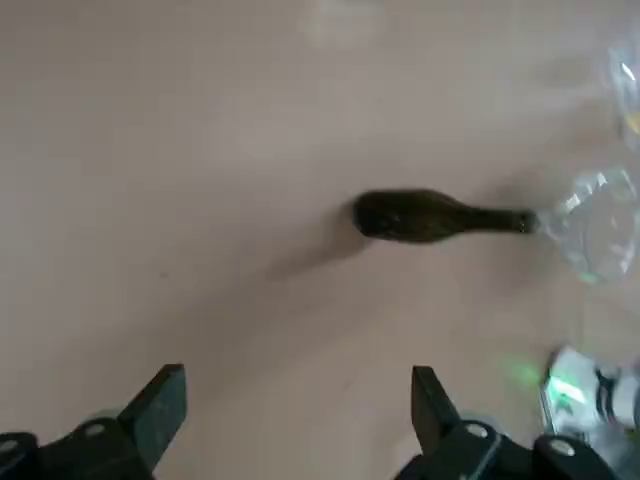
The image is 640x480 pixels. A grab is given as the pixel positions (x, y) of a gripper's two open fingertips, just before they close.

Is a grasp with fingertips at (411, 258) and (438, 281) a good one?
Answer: No

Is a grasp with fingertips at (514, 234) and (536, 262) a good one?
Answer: No

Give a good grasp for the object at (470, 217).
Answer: [[493, 203], [515, 246]]

